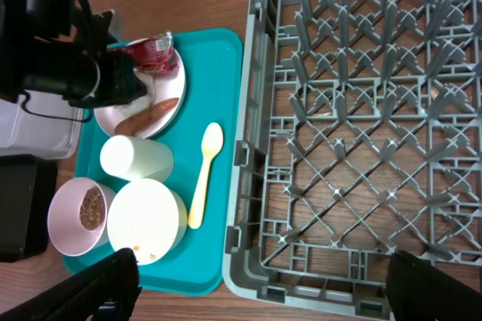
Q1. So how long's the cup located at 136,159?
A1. 100 mm

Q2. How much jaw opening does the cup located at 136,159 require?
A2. 59 mm

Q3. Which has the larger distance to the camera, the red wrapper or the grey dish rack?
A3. the red wrapper

